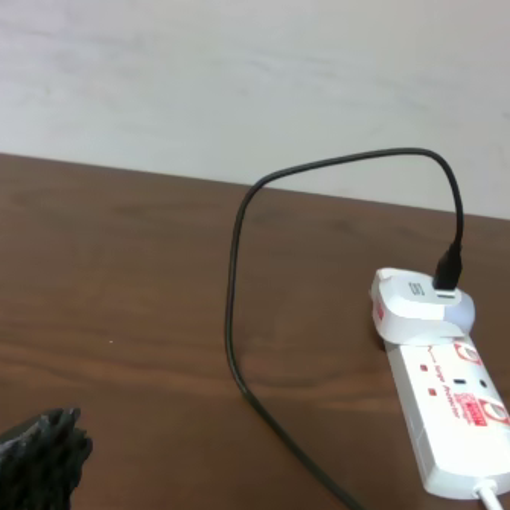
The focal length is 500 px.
**Coming at the round white plug at pixel x=422, y=302 from the side nearest the gripper: is that from the left or right in the image?**
Left

**When the round white plug at pixel x=422, y=302 is dragged toward the photo's centre, which side of it leads, left or right?**
Left

**If this photo were printed and then turned round through a full circle, which side would the socket at pixel x=455, y=404 be on, right or left?**
Right

